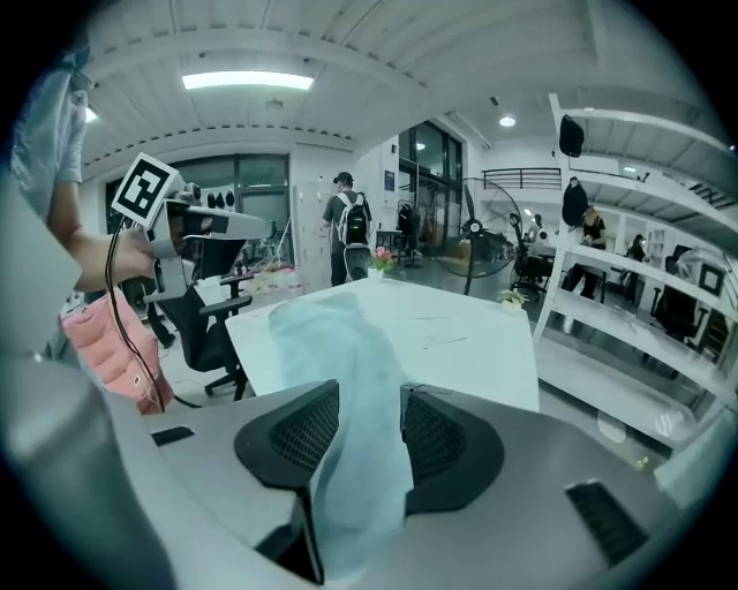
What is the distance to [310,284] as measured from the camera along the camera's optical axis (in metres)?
2.825

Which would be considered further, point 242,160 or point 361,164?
point 361,164

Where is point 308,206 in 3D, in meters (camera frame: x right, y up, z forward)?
(-0.954, 1.423, 2.429)

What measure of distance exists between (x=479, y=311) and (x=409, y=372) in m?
0.366

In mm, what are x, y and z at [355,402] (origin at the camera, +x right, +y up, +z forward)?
(-20, -145, 221)

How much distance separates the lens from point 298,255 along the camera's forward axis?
279.2 cm

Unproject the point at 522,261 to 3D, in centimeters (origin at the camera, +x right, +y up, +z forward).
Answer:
(207.0, 51.3, 188.8)

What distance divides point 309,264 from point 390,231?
1820 millimetres

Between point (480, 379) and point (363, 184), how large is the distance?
3.851 metres

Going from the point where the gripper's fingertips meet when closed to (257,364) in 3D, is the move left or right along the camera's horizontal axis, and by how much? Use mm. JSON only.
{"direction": "left", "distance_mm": 200}

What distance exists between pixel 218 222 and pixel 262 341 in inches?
11.06

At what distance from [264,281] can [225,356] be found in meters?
2.132

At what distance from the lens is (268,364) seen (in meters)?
0.282

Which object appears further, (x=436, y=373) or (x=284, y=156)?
(x=284, y=156)

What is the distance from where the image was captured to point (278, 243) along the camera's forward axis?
2899 millimetres

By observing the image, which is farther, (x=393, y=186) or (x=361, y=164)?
(x=393, y=186)

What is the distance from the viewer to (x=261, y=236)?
7.56 inches

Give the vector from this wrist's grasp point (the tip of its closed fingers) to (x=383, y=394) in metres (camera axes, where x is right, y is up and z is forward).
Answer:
(0.026, -0.086, 0.127)

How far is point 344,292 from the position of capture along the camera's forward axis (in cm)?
66.3

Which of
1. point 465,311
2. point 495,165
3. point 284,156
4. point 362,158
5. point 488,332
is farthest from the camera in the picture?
point 495,165

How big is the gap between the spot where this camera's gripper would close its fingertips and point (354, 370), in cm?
19.0

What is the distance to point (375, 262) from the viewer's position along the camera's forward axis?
752 mm

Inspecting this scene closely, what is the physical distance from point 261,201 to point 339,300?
3210mm

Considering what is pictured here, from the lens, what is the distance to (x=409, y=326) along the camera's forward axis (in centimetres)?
42.4

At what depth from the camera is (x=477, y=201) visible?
1.111m

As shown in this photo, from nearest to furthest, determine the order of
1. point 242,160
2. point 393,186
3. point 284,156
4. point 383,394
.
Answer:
point 383,394, point 242,160, point 284,156, point 393,186

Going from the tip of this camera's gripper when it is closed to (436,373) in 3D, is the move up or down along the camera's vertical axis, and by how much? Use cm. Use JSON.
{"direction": "down", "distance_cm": 7.4}
